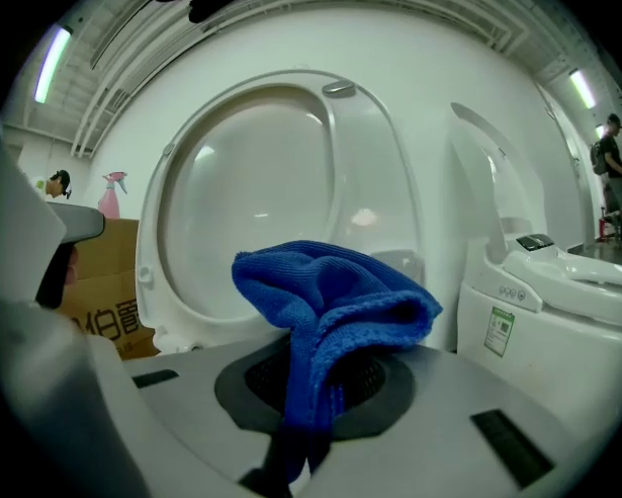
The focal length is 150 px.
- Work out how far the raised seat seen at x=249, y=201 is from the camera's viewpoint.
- It's 5.9 inches away.
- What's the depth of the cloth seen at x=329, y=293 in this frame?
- It's 3.5 inches away.
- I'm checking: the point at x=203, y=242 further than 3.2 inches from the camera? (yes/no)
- Yes
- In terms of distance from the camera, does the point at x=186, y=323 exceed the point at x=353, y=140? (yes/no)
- Yes
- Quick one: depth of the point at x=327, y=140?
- I'd say 5.2 inches.
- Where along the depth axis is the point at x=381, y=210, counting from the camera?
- About 4.5 inches.
